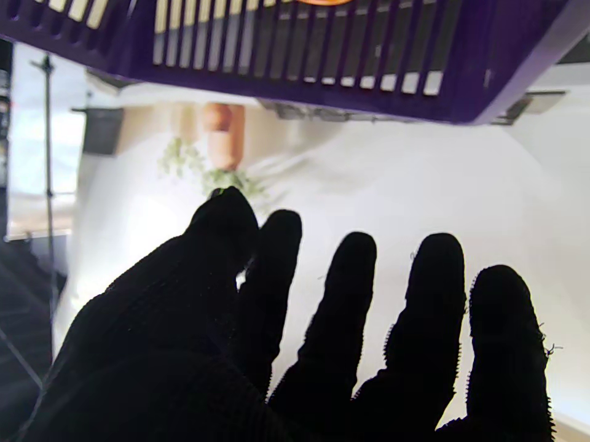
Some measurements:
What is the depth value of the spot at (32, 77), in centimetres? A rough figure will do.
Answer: The depth is 205 centimetres.
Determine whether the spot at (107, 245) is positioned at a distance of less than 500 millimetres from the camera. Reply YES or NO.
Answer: NO
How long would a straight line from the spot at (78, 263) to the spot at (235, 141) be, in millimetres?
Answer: About 651 millimetres, straight-line.
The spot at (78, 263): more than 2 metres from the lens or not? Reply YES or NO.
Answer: NO
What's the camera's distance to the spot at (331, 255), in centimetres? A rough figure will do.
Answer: 61 centimetres.
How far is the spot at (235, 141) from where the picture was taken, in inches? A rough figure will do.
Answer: 28 inches or so.
